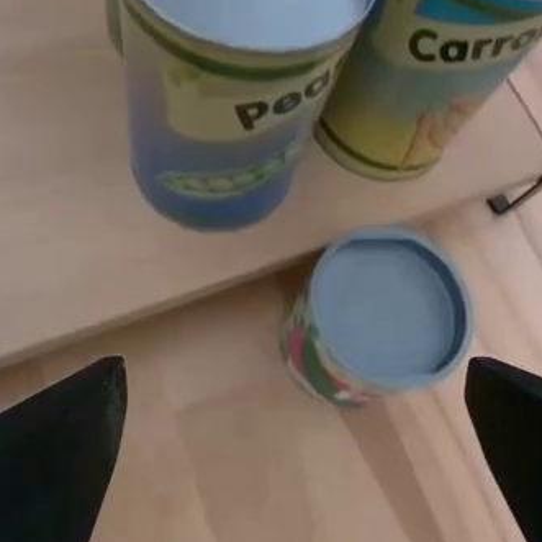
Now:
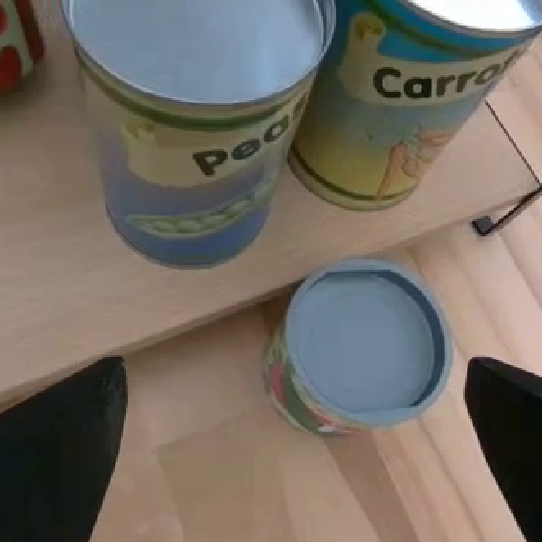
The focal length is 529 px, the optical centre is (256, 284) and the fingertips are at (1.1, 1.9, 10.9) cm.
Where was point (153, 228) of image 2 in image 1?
[181, 187]
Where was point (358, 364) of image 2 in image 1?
[379, 330]
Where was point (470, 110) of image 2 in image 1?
[499, 81]
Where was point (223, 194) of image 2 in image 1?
[258, 151]
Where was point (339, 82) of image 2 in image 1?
[373, 45]
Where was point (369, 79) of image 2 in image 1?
[405, 41]
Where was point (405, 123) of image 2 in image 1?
[437, 88]
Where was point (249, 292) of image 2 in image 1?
[271, 257]
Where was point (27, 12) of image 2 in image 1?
out of view
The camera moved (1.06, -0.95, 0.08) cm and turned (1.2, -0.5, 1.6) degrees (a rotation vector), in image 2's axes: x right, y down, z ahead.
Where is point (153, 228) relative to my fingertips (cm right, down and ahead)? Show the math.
Same point in image 1: (181, 187)
Lens distortion: small
With the camera's turn undone = (181, 187) rotated by (-1.2, 0.5, -1.6) degrees = (183, 201)
Shift in x = 183 − 153 = 30 px
Pixels from centre = 183 − 256 = -73 px
Depth = (focal length × move right − pixels from centre × move ahead) / shift = (529 × 1.06 − (-73) × 0.08) / 30 = (560.74 − (-5.84)) / 30 = 566.58 / 30 = 18.9 cm
Right of the camera = (x − centre x) × depth / focal length = (153 − 256) × 18.9 / 529 = -3.7 cm
Down from the camera = (y − centre y) × depth / focal length = (228 − 284) × 18.9 / 529 = -2.0 cm
Offset = (right, down, depth) − fingertips = (-3.7, -2.0, 18.9) − (1.1, 1.9, 10.9) = (-4.8, -3.9, 8.0) cm
Would closing now pinch that exact spot? no
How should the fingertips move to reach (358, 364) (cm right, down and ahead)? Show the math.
Same point in image 1: (379, 330)
Lens distortion: small
With the camera's turn undone = (379, 330) rotated by (-1.2, 0.5, -1.6) degrees = (386, 338)
Shift in x = 386 − 358 = 28 px
Pixels from centre = 386 − 256 = 130 px
Depth = (focal length × move right − pixels from centre × move ahead) / shift = (529 × 1.06 − 130 × 0.08) / 28 = (560.74 − 10.4) / 28 = 550.34 / 28 = 19.7 cm
Right of the camera = (x − centre x) × depth / focal length = (358 − 256) × 19.7 / 529 = 3.8 cm
Down from the camera = (y − centre y) × depth / focal length = (364 − 284) × 19.7 / 529 = 3.0 cm
Offset = (right, down, depth) − fingertips = (3.8, 3.0, 19.7) − (1.1, 1.9, 10.9) = (2.7, 1.1, 8.8) cm
Would closing now pinch that exact spot? no
